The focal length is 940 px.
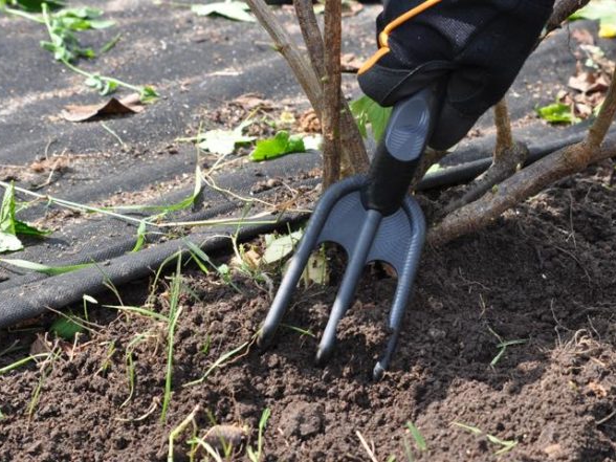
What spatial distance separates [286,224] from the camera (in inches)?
88.4

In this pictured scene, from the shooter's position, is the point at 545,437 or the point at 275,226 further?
the point at 275,226

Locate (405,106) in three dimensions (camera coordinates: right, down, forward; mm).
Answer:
(196, -249, 1876)

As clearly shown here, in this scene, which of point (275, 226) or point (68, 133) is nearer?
point (275, 226)

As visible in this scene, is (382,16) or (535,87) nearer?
(382,16)

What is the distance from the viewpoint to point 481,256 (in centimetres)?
213

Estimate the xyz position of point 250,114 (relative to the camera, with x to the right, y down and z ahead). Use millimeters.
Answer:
(-176, -358, 2900)

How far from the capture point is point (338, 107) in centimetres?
198

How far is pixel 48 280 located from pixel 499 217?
105 cm

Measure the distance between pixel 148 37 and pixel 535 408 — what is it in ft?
7.39

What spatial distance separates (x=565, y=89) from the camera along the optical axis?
318 centimetres

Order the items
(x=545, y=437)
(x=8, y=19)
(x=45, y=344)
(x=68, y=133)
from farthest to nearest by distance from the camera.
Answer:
(x=8, y=19), (x=68, y=133), (x=45, y=344), (x=545, y=437)

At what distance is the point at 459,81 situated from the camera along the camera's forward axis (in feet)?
6.06

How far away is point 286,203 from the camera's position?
222 cm

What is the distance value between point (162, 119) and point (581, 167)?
4.49ft

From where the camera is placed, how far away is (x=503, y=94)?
1871 millimetres

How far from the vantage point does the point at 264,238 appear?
7.33 ft

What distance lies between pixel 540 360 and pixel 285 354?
0.51 metres

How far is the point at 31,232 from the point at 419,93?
3.34ft

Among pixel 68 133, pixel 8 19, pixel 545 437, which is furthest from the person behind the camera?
pixel 8 19

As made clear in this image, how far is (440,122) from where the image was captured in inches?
75.5

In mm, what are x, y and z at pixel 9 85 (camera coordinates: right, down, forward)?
(-979, -478, 3108)

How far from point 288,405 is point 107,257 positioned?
0.64 meters
